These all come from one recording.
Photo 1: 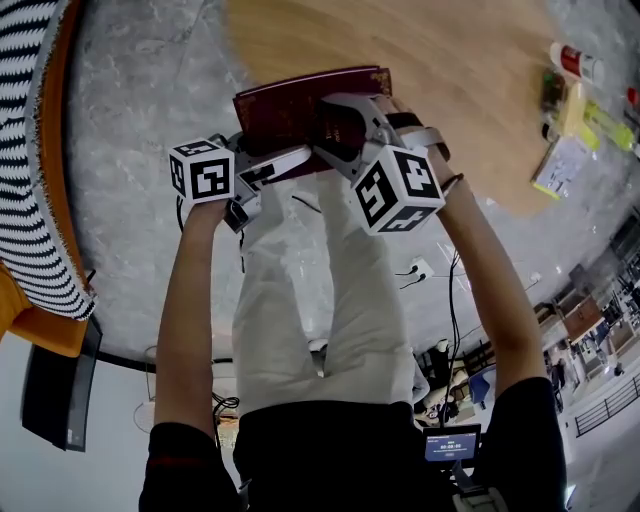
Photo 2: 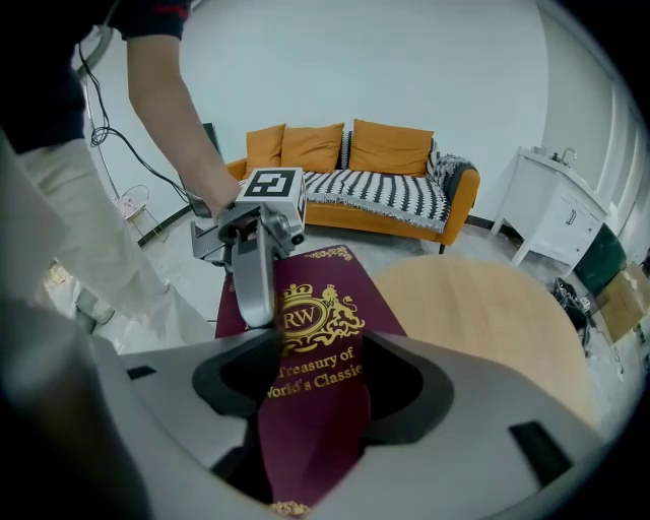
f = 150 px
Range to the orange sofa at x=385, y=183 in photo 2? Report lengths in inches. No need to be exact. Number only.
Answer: 29
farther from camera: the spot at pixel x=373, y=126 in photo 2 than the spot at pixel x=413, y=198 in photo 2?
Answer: yes
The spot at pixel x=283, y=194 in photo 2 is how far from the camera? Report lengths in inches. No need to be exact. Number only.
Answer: 6
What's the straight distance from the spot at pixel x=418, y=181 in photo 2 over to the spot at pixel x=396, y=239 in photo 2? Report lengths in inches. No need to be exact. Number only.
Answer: 16
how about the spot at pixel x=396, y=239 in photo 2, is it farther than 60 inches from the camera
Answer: no
